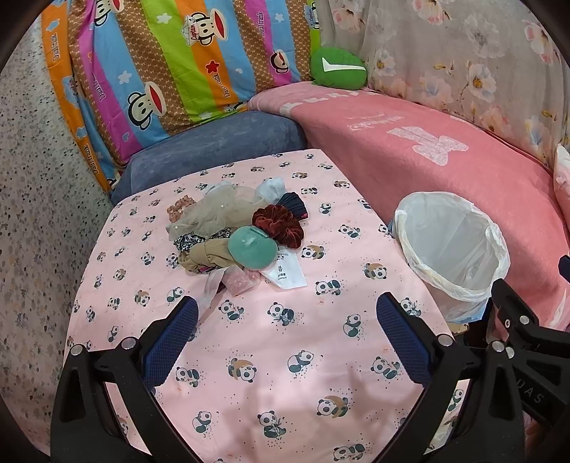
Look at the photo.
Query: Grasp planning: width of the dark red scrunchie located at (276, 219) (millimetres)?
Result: 82 millimeters
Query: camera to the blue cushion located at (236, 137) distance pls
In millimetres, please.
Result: 789 millimeters
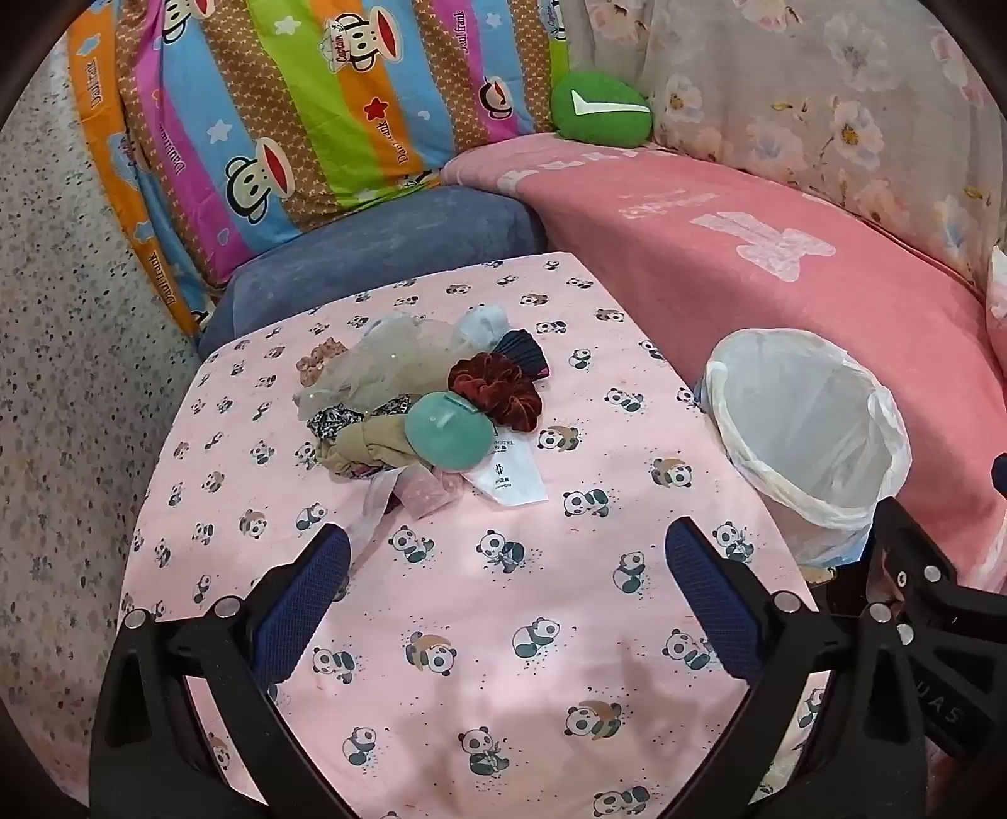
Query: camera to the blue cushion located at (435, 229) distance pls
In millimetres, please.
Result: 783 millimeters
